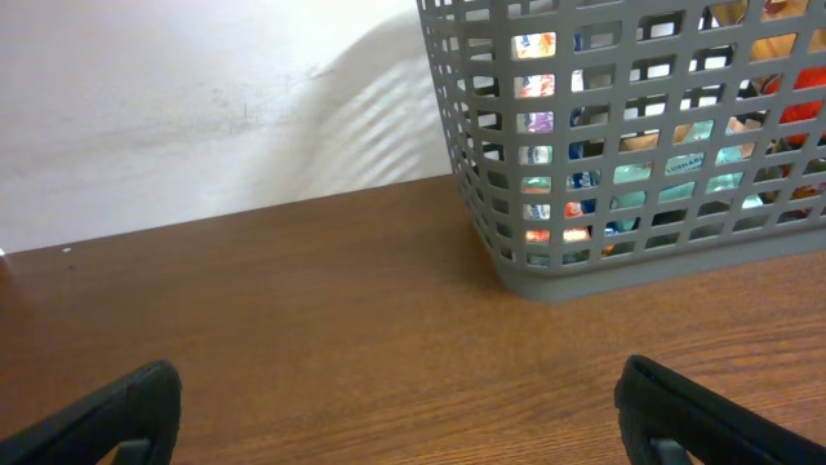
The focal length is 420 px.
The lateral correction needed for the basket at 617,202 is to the right.
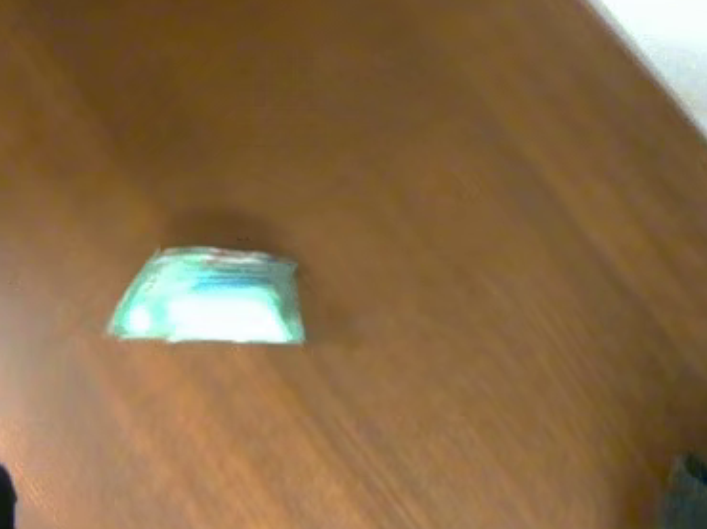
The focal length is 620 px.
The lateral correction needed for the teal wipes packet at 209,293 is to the left.
